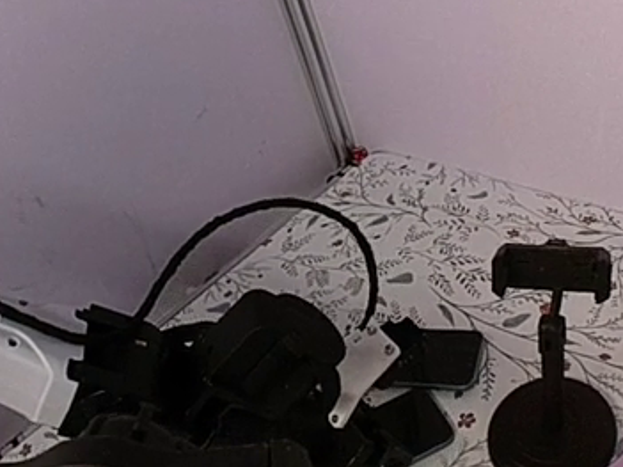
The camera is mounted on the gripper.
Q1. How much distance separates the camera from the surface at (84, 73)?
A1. Approx. 66.3 centimeters.

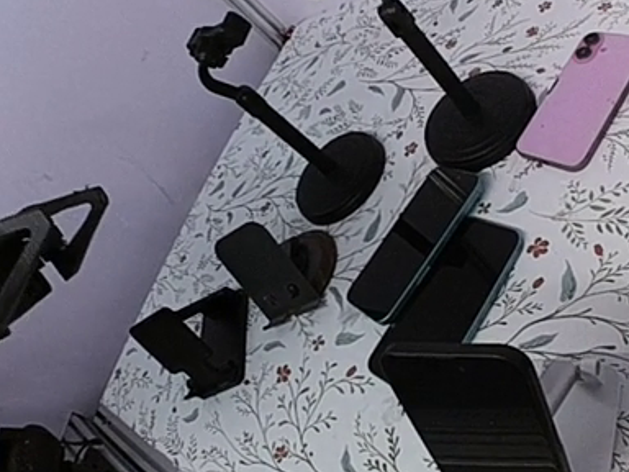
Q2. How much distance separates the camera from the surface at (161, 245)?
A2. Approx. 87.7 centimeters.

